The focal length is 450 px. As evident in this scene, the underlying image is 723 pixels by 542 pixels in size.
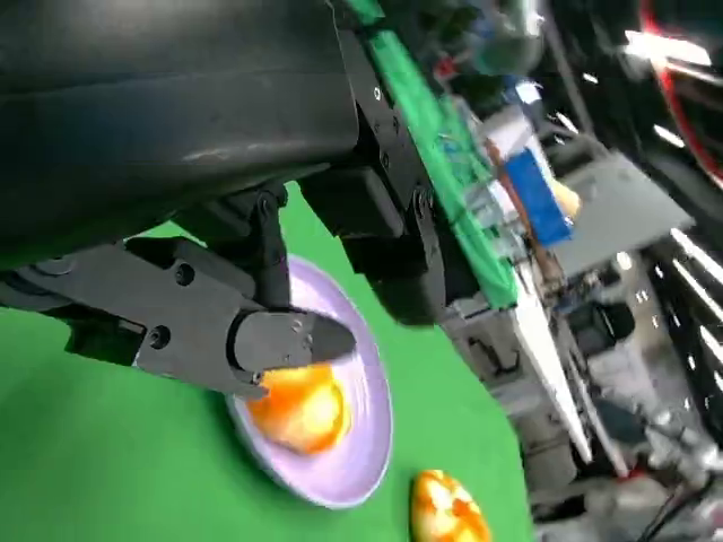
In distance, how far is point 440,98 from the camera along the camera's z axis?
4.186ft

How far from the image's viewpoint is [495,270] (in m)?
1.016

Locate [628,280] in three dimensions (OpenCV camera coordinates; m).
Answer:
(2.887, 0.088, 4.888)

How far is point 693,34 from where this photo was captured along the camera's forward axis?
3.986 m

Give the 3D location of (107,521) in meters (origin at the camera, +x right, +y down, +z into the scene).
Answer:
(-0.116, 0.111, 0.196)

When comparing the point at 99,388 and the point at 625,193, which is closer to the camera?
the point at 99,388

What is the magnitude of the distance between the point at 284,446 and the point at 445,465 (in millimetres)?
297

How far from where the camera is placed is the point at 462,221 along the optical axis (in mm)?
981

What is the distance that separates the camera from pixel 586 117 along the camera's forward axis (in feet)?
16.339

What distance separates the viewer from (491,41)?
64.38 inches

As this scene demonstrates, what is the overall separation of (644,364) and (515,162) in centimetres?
479.8

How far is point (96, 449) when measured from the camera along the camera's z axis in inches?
8.06

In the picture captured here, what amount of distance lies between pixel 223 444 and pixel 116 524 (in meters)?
0.075

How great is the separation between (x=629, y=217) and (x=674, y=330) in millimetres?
4274

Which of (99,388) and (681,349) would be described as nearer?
(99,388)

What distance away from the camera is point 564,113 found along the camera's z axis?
16.392 ft

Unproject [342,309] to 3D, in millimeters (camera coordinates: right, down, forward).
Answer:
(-24, 37, 437)

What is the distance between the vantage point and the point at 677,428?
205.0 centimetres

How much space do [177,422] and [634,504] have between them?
2.425 m

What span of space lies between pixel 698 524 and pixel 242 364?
231.7 centimetres

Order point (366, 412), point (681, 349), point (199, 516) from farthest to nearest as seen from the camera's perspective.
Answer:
point (681, 349), point (366, 412), point (199, 516)

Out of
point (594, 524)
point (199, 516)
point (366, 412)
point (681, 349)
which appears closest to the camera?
point (199, 516)

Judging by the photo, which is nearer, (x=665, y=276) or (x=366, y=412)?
(x=366, y=412)
